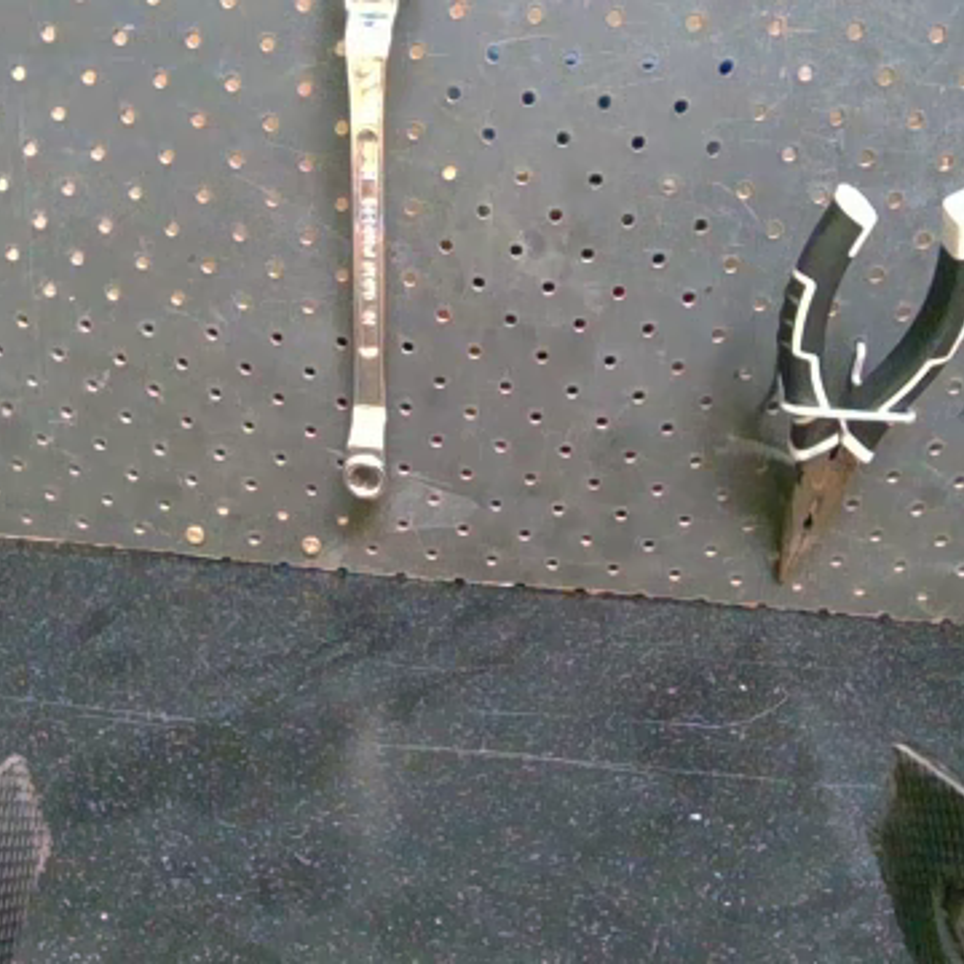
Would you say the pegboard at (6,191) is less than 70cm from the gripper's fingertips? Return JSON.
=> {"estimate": true}
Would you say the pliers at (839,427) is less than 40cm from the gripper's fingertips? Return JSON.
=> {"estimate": true}
